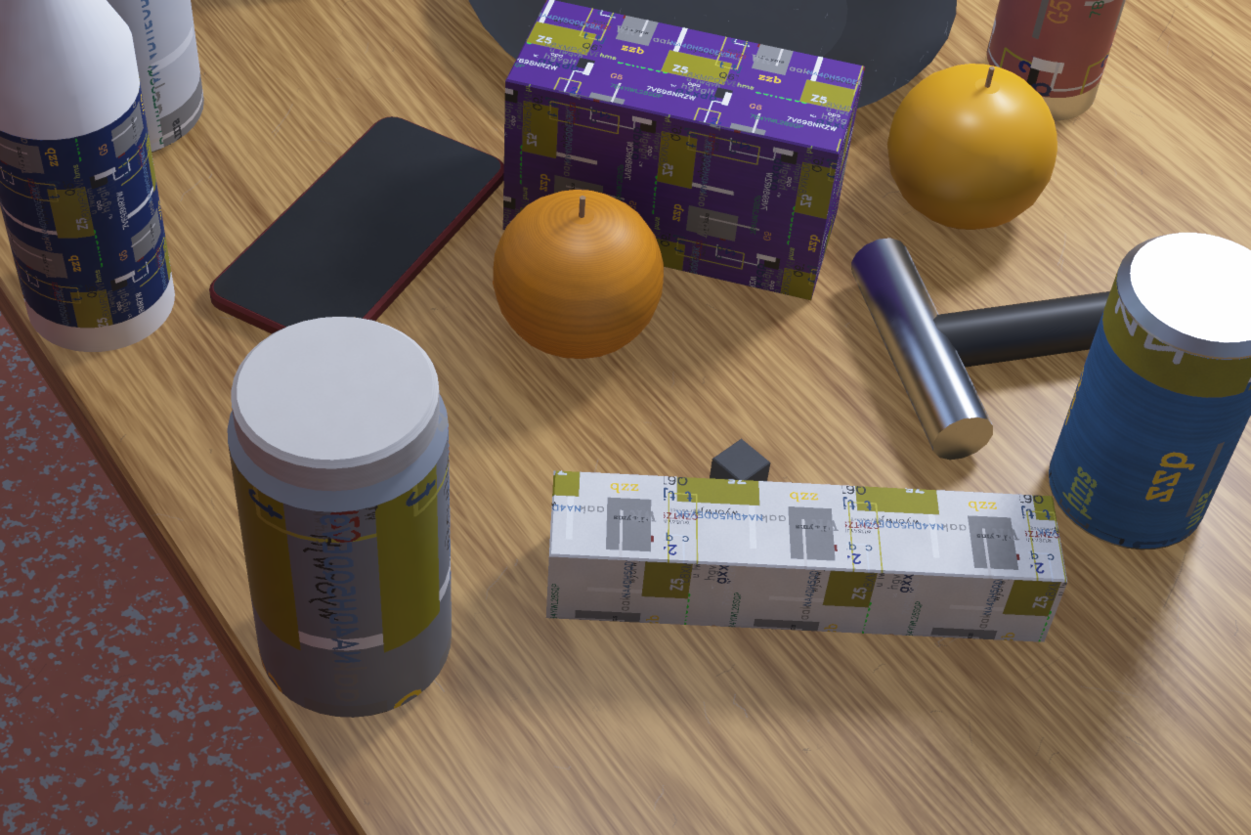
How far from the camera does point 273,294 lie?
830mm

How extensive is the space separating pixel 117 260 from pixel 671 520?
258 millimetres

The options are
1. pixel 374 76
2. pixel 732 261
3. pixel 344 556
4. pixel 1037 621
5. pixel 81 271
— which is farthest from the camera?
pixel 374 76

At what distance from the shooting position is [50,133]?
0.722 metres

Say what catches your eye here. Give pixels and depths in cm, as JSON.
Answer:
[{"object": "box", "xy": [685, 139], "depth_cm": 81.0}]

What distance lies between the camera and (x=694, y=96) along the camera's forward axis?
2.667 ft

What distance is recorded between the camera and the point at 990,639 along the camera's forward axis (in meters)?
0.739

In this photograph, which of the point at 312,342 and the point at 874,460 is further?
the point at 874,460

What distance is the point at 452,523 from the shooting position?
76.2 centimetres

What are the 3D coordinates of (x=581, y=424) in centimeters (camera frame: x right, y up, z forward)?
(-1.9, -0.3, 80.1)

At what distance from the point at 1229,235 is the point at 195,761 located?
90.8cm

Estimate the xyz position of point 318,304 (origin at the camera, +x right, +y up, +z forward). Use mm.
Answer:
(-135, 50, 828)

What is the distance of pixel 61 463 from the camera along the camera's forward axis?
1.652 meters

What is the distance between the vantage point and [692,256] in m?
0.858

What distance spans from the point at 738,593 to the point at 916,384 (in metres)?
0.142

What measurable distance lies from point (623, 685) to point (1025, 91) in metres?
0.343

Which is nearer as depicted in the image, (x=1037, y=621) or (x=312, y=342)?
(x=312, y=342)

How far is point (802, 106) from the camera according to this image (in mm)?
813
